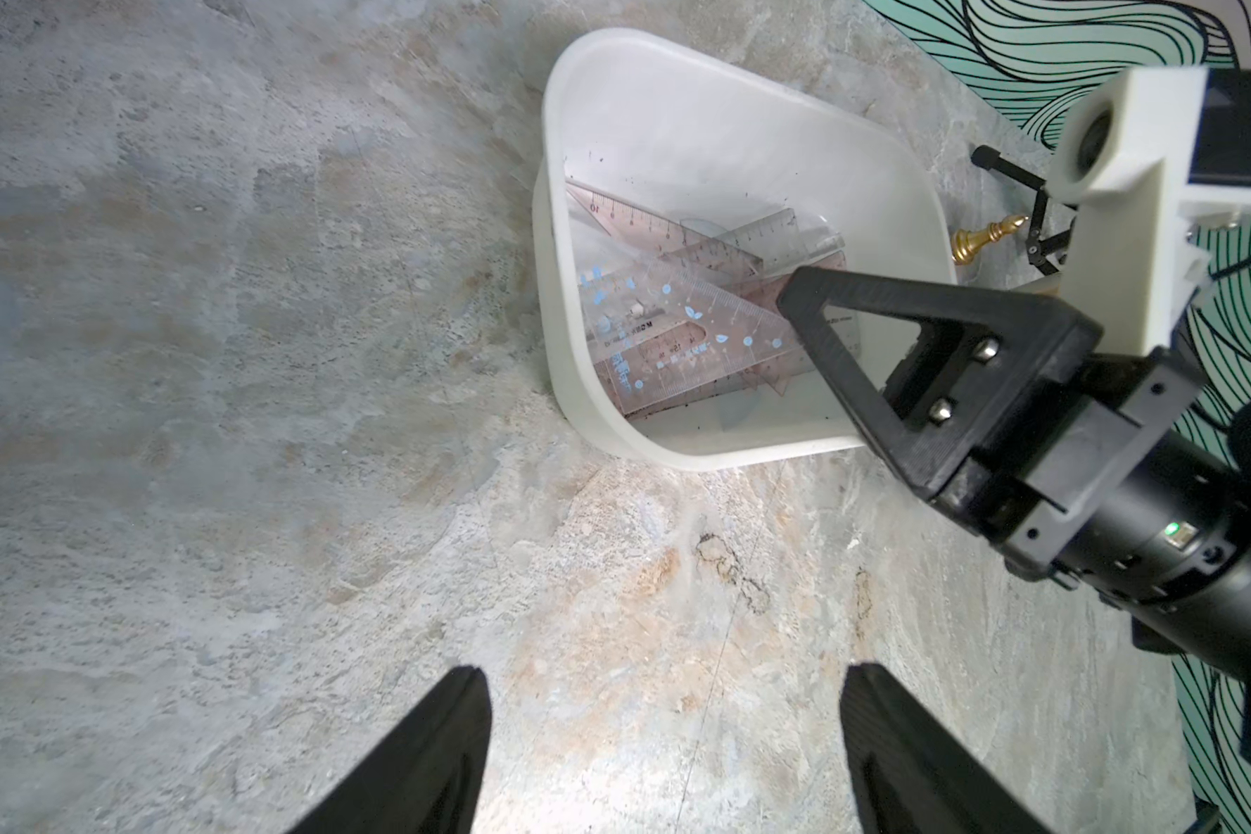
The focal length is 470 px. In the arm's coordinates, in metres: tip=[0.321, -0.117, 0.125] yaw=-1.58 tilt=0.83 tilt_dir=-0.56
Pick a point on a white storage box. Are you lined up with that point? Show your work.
White storage box: at (668, 128)
Spot straight below the gripper: (525, 608)
Offset right in the picture ≈ 0.045 m
Offset up in the picture ≈ 0.202 m
Picture right, in the arm's axes = (cos(yaw), sin(yaw)) = (cos(-1.58), sin(-1.58)) = (-0.009, -1.000)
Picture up, in the arm's axes = (-sin(yaw), cos(yaw)) = (1.000, -0.009)
Move = offset right · picture right + offset up · picture up = 0.045 · (-0.009, -1.000) + 0.202 · (1.000, -0.009) = (0.202, -0.047) m
Goal = tip + move = (0.321, -0.117) + (0.202, -0.047) = (0.523, -0.164) m
Length of the move = √(0.202² + (-0.047)²) = 0.207 m
Lined up (within 0.02 m)? 0.207 ≥ 0.02, so no
